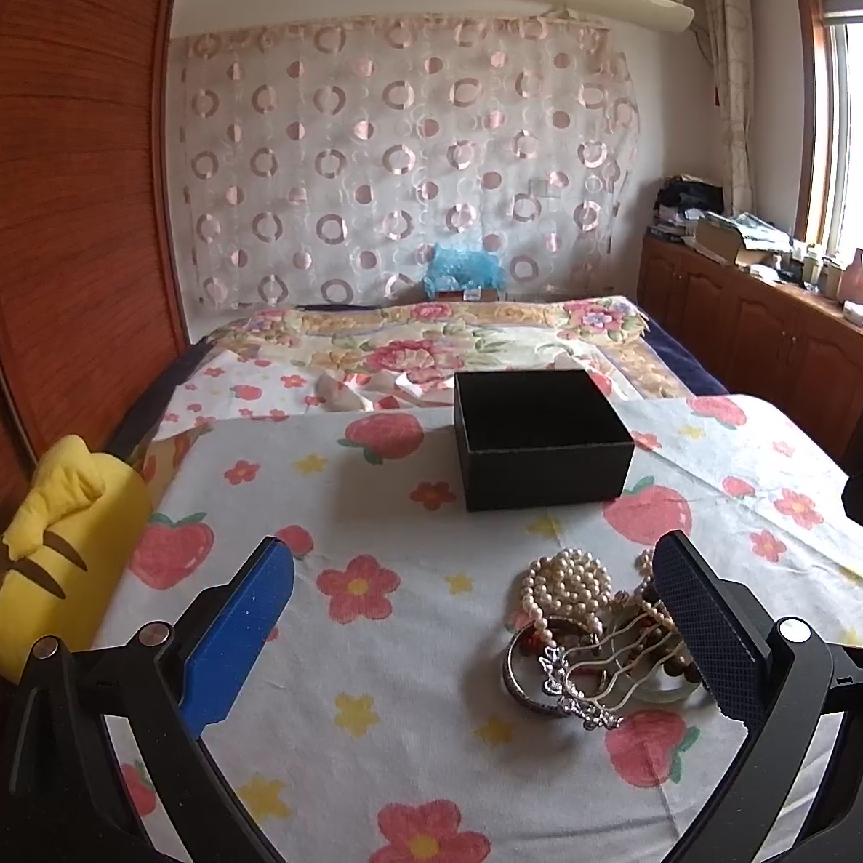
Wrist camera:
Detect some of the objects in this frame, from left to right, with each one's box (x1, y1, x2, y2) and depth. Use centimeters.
floral bed: [155, 297, 687, 439]; 110.0 cm
patterned curtain: [168, 16, 638, 309]; 175.7 cm
blue plastic bag: [423, 247, 505, 299]; 210.7 cm
black open box: [454, 369, 634, 510]; 42.0 cm
pearl necklace: [521, 549, 611, 646]; 27.2 cm
wooden cabinet: [675, 255, 728, 380]; 181.6 cm
cardboard box: [694, 213, 789, 266]; 156.9 cm
wooden cabinet: [722, 277, 800, 407]; 143.7 cm

